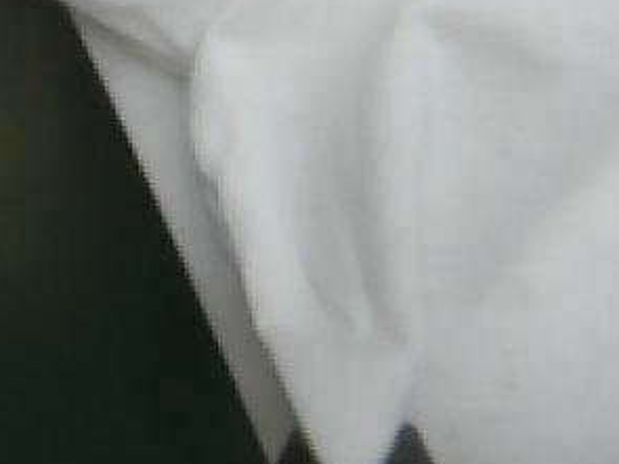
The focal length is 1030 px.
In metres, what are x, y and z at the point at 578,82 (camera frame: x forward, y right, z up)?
(0.136, 0.036, 0.020)

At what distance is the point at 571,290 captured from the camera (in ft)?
0.465

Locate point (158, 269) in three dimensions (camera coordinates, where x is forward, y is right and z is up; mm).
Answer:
(155, -22, -6)

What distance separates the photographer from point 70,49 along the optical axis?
0.474 ft

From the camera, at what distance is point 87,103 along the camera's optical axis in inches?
5.79

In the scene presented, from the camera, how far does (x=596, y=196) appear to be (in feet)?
0.459

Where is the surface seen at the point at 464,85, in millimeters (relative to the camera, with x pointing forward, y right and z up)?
(134, 20, 19)

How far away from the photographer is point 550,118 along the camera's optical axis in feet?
0.450

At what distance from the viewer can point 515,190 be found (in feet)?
0.457

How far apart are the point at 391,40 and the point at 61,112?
49 millimetres

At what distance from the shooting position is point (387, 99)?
0.433 ft

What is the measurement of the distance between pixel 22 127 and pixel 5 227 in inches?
0.61

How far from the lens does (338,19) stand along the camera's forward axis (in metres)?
0.131

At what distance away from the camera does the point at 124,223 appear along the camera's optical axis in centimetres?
15.3
